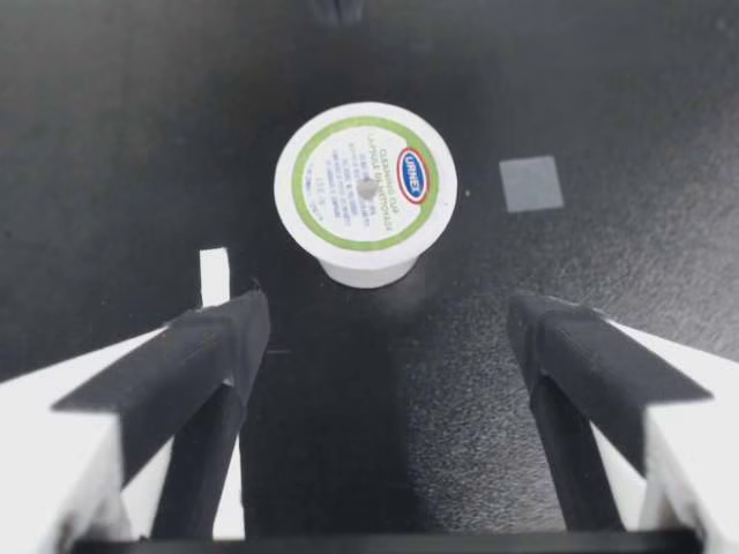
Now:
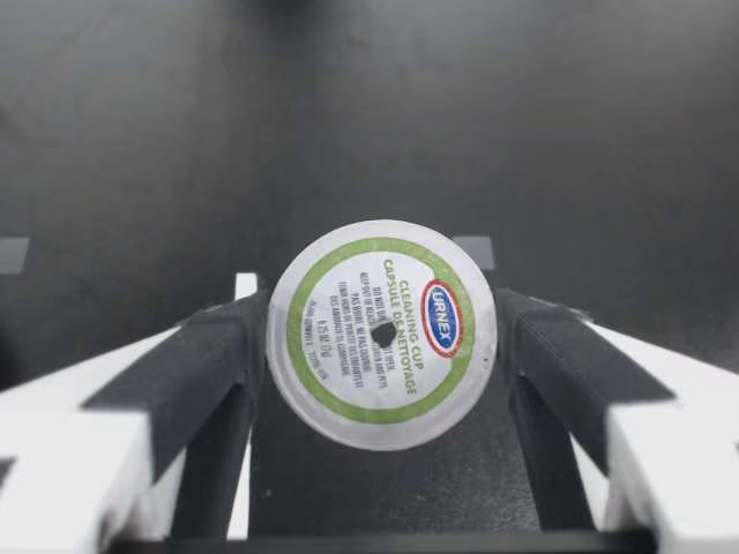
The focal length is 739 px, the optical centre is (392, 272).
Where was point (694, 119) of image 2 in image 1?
out of view
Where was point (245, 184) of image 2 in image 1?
[198, 112]
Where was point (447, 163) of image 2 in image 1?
[487, 46]
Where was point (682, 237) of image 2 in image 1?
out of view
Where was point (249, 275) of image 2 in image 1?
[218, 251]
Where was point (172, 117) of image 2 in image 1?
[85, 16]
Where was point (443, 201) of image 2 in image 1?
[486, 109]
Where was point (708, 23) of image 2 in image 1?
out of view
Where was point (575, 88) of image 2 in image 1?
out of view
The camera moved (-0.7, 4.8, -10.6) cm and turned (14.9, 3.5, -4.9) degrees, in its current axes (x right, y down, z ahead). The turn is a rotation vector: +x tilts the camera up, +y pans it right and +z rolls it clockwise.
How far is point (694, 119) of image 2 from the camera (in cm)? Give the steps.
In image 1: out of view, so can't triangulate
Estimated depth ≈ 40.2 cm
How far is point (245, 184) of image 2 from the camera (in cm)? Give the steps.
In image 1: (198, 112)
Lens distortion: small
Without the rotation = (198, 112) rotated by (-14.9, -3.5, 4.9) degrees = (160, 288)
Disparity in y = 288 − 184 = 104 px
Pixels from centre = 288 − 272 = 16 px
Depth = (focal length × move down − pixels from centre × move ahead) / disparity = (739 × 4.8 − 16 × (-10.6)) / 104 = (3547.2 − (-169.6)) / 104 = 3716.8 / 104 = 35.7 cm
